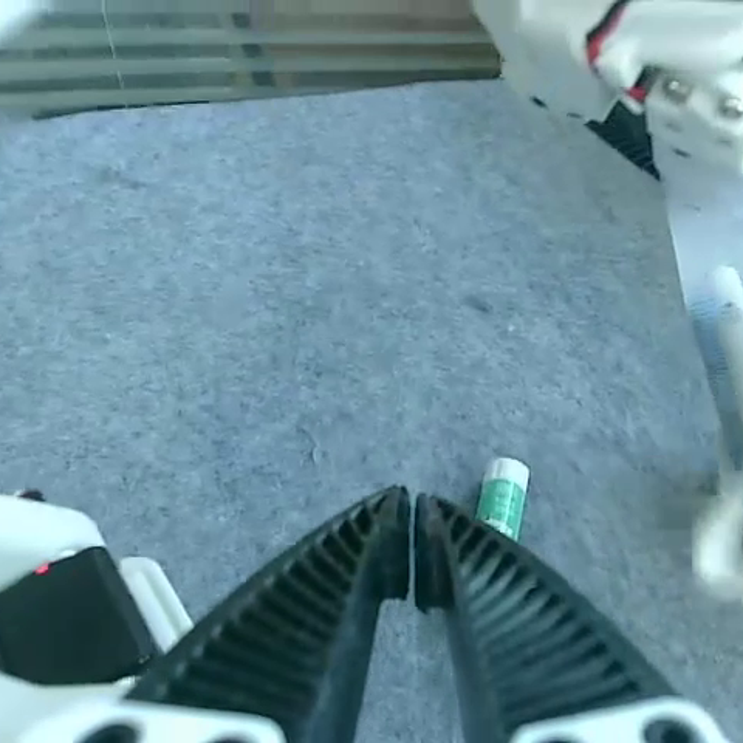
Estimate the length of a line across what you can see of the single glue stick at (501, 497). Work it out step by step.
Actual span ≈ 2.0 cm
Edges: (478, 492), (525, 502)
Span in the image = sqrt((525 - 478)^2 + (502 - 492)^2) = 48 px
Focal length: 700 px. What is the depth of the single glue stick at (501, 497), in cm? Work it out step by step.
Distance from the camera = focal length * actual span / span in the image = 700 * 2.0 / 48 = 29.2 cm
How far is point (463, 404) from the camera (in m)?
0.345
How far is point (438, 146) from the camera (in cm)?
50.4
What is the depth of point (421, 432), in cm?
33.0
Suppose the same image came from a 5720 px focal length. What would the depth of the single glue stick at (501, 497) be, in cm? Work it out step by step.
Distance from the camera = focal length * actual span / span in the image = 5720 * 2.0 / 48 = 238.3 cm
